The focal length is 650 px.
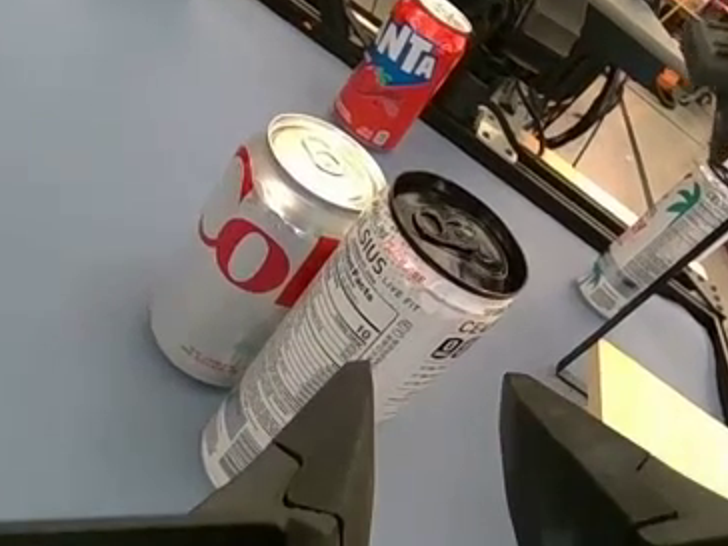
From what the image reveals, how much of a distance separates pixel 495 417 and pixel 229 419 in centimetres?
20.7

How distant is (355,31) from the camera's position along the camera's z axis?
65.5 cm

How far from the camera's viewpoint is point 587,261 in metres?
0.66

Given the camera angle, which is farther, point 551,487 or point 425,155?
point 425,155

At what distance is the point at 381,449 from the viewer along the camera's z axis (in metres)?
0.35

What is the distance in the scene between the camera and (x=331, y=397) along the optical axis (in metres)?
0.09

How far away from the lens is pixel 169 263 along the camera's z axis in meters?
0.35

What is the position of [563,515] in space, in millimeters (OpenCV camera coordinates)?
(23, 29, 75)

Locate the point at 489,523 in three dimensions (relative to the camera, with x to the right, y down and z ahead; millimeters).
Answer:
(70, 139, 354)

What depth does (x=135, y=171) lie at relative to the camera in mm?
387

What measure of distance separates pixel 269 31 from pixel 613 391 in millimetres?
437

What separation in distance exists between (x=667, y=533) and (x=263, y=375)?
0.667ft

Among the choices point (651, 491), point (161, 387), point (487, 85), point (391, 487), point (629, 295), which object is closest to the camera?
point (651, 491)

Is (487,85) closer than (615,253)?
No

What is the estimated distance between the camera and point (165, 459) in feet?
0.91

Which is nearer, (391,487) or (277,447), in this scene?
(277,447)

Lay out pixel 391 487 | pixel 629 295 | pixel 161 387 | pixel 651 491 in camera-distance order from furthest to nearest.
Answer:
pixel 629 295 > pixel 391 487 > pixel 161 387 > pixel 651 491

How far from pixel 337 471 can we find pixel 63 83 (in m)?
0.40

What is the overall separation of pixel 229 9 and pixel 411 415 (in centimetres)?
41.4

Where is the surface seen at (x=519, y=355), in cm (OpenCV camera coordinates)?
(11.6, 6.1, 48.0)

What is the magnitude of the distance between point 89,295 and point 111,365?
1.57 inches

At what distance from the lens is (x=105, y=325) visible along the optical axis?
307 mm

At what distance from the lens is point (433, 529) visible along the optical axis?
0.33 metres
